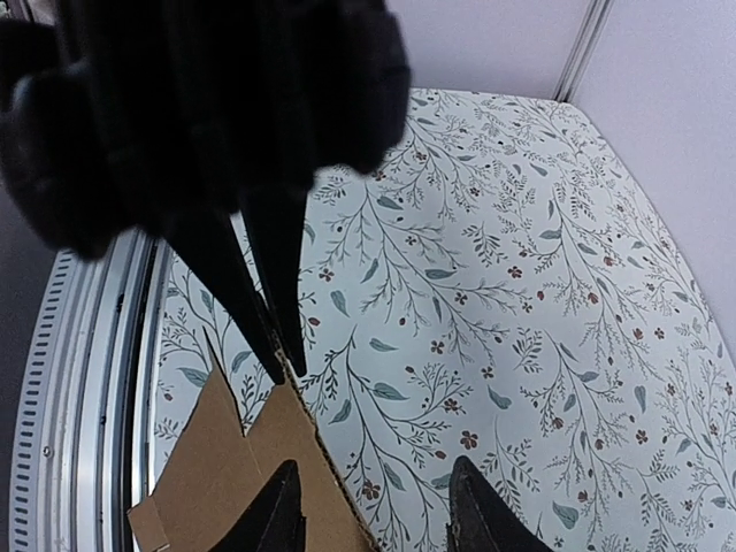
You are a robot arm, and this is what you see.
Let me know the depth of pixel (79,275).
36.6 cm

Can you measure pixel (466,15) to pixel (514,32)?
10.6 cm

I'm wondering how far pixel (397,391) is from pixel (538,186).
36.0 cm

Could you check which is nearer to the camera, pixel (159,305) or pixel (538,186)?
pixel (159,305)

Which object has the greater depth, pixel (466,15) or pixel (397,391)?
pixel (466,15)

Of pixel (514,32) and pixel (520,524), which sits deeper in the scene?
pixel (514,32)

